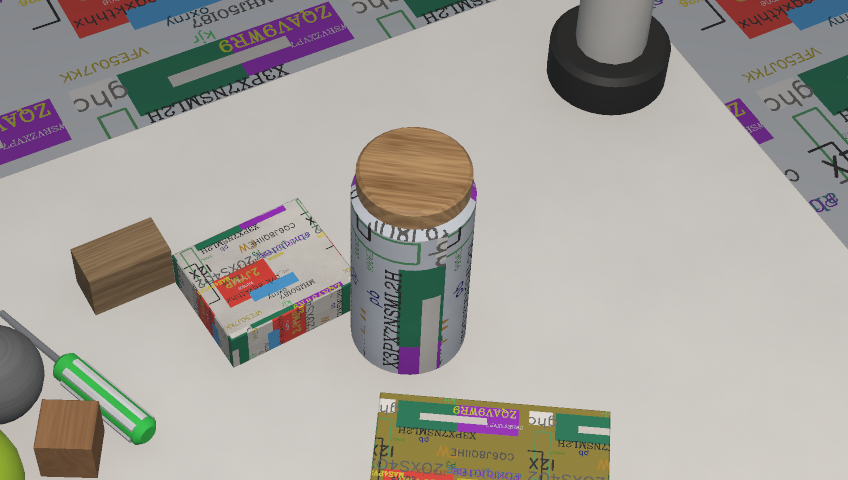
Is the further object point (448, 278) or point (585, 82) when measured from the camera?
point (585, 82)

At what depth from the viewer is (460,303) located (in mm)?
1028

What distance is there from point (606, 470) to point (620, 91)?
31.9 cm

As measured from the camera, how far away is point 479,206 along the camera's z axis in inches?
45.14

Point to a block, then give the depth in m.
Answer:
[123,265], 1.068 m

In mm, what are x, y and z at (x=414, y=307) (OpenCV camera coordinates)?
(-5, 38, 1005)

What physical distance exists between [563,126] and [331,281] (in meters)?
0.215

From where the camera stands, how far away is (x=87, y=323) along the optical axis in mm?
1081

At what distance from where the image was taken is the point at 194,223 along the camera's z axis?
44.52 inches

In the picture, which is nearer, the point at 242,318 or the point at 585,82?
the point at 242,318

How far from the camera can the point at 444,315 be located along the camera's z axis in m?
1.021

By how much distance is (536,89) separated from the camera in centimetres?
121.2

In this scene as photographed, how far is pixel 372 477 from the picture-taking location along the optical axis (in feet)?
3.077

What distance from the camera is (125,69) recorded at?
2283mm

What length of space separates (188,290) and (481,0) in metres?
1.363

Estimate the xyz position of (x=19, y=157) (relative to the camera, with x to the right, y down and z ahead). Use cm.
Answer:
(-49.1, -10.0, 218.6)

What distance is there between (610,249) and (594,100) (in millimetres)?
113

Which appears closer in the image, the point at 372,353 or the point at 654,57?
the point at 372,353
